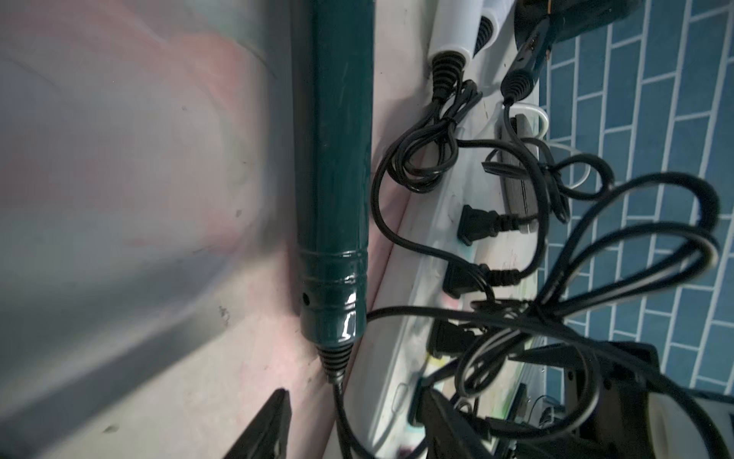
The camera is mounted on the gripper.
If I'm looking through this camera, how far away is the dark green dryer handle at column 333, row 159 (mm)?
Depth: 109 mm.
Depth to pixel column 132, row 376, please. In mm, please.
I'd say 91 mm.
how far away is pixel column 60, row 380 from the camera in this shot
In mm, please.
About 79 mm.
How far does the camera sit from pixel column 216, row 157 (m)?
Depth: 0.104 m.
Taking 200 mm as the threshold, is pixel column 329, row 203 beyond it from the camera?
no
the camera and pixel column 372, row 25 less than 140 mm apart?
yes
